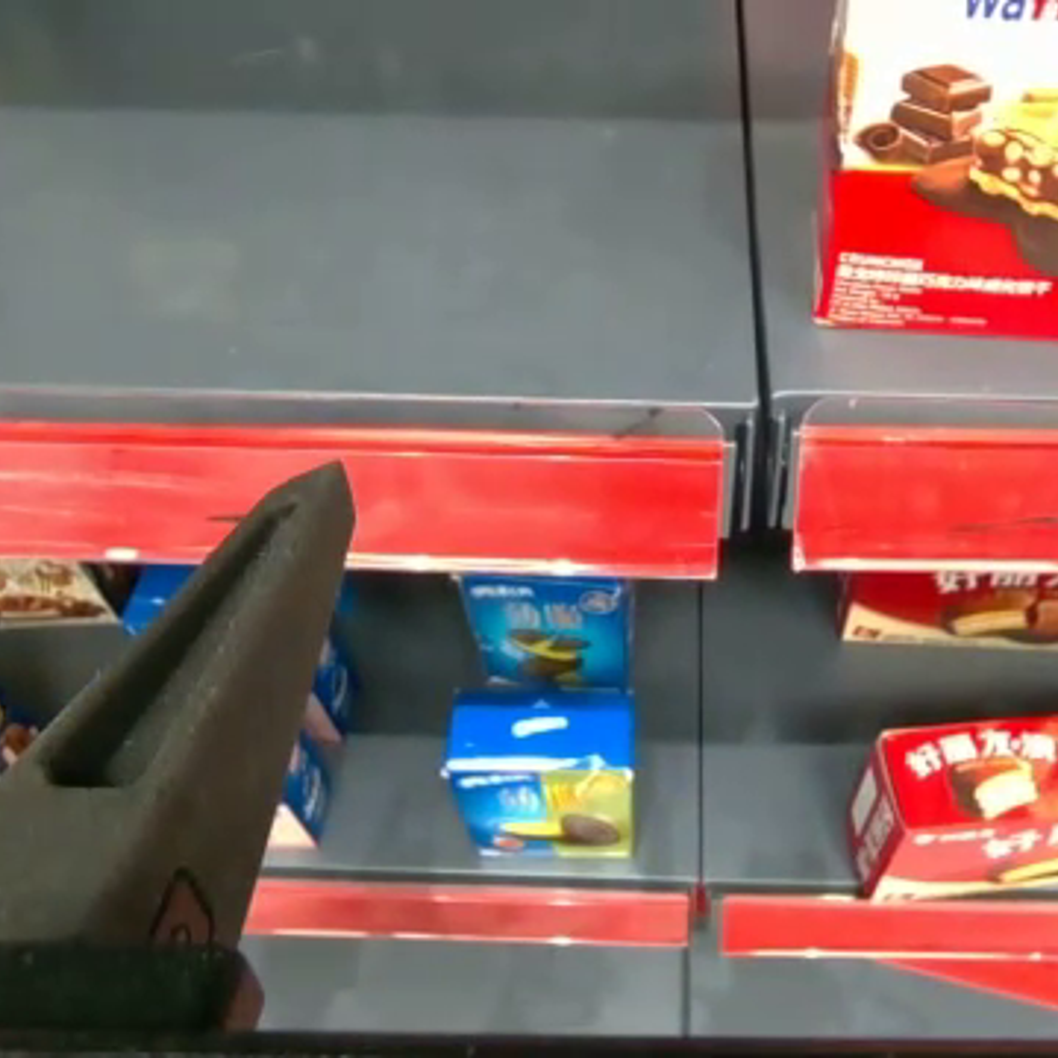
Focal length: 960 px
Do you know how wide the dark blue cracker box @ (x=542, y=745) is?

about 9.5 centimeters

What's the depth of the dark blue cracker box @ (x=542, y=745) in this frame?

about 48.9 centimeters

